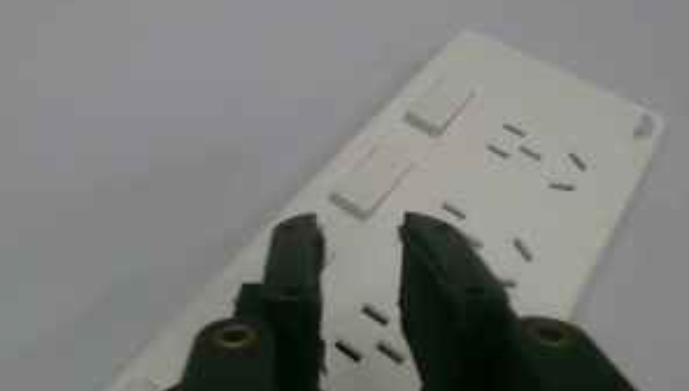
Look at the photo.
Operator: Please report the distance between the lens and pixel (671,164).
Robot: approx. 215 mm
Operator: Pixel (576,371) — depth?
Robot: approx. 64 mm
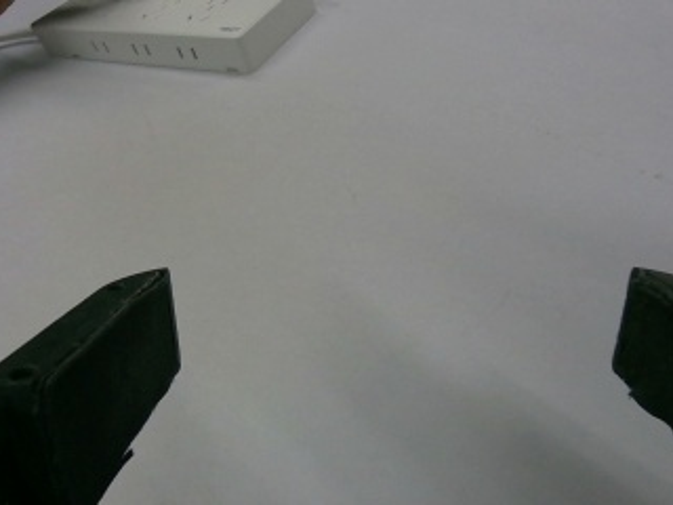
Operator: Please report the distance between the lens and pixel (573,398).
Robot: approx. 125 mm
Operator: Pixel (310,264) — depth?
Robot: approx. 177 mm
